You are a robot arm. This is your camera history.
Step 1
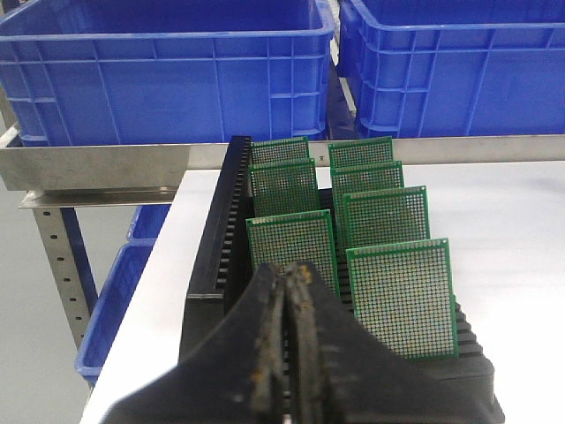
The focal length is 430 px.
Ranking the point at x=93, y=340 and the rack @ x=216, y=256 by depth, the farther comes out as the point at x=93, y=340.
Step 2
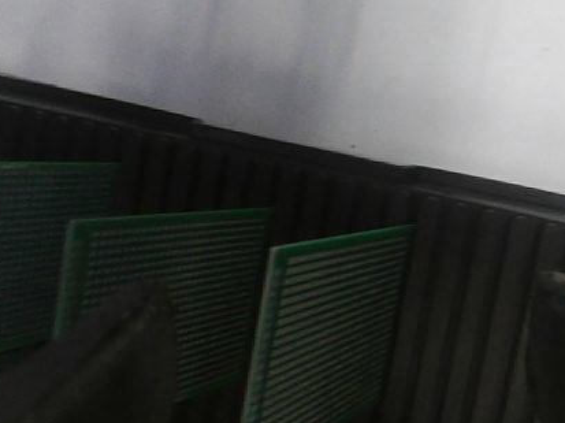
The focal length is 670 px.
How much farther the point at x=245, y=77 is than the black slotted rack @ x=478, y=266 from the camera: 0.053 m.
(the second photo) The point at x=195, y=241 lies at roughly 0.201 m from the camera.
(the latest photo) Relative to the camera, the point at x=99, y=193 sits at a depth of 0.233 m.
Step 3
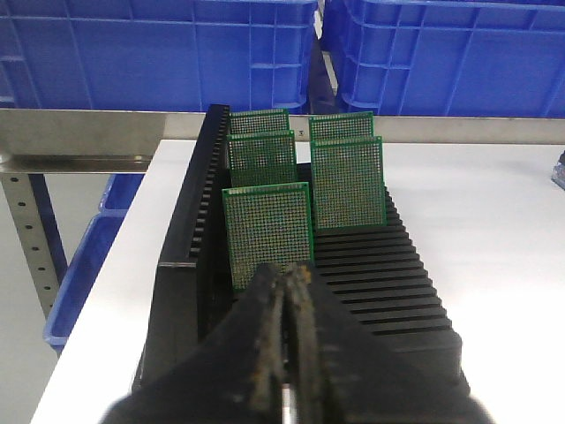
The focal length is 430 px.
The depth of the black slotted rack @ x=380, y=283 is 0.311 m.
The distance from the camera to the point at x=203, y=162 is 0.327 m.
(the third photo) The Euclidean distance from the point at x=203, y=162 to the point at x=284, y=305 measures 0.230 m.
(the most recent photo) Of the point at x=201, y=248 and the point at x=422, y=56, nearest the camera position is the point at x=201, y=248.
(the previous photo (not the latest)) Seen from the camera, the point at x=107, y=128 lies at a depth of 0.245 m.
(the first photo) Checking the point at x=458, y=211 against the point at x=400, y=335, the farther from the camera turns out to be the point at x=458, y=211.
